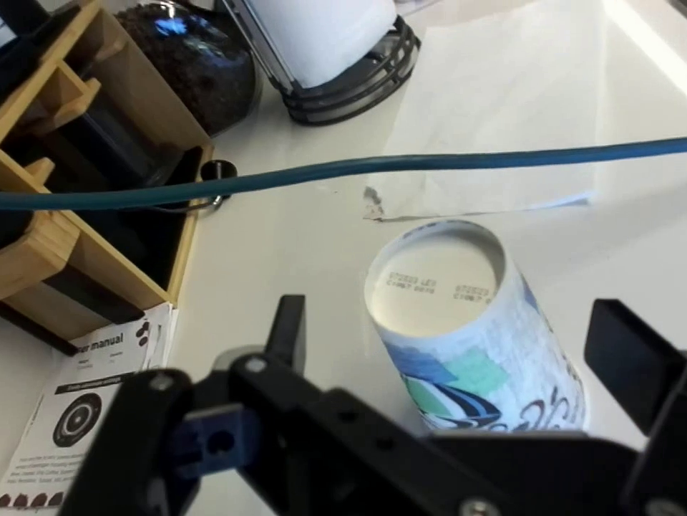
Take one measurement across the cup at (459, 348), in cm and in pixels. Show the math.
True span ~ 6.4 cm
Edges: (403, 380), (538, 305)
Span in the image = sqrt((538 - 403)**2 + (380 - 305)**2) = 154 px
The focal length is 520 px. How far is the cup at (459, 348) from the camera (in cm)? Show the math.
Depth = focal length * true span / span in the image = 520 * 6.4 / 154 = 21.6 cm
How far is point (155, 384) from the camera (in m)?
0.105
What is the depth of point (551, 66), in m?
0.453
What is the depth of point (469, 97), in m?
0.474
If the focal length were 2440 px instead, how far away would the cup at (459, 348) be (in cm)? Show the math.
Depth = focal length * true span / span in the image = 2440 * 6.4 / 154 = 101.4 cm
